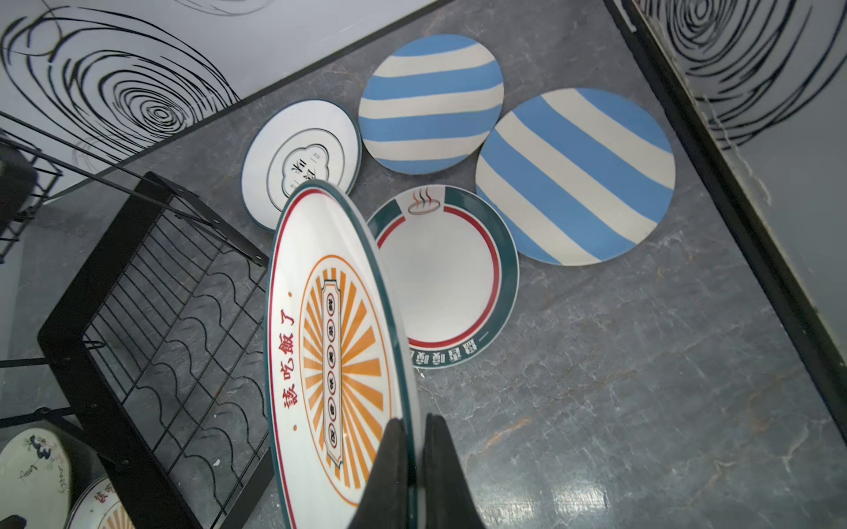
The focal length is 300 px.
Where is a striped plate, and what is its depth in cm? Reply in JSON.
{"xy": [575, 166], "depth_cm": 34.0}
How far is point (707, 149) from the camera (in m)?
0.348
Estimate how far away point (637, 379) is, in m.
0.289
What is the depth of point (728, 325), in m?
0.279
